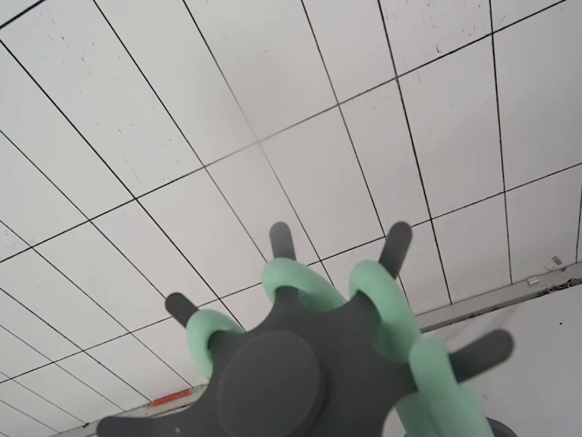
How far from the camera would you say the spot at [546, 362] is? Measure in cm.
Approximately 45.6 cm.
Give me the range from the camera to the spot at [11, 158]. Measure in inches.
Depth: 16.3 in.
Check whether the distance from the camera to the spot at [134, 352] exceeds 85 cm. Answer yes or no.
no
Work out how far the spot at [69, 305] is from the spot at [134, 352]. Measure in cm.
They're about 11.0 cm apart.
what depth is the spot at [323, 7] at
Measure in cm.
35.3 cm.
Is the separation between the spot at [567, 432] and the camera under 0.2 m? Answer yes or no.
no
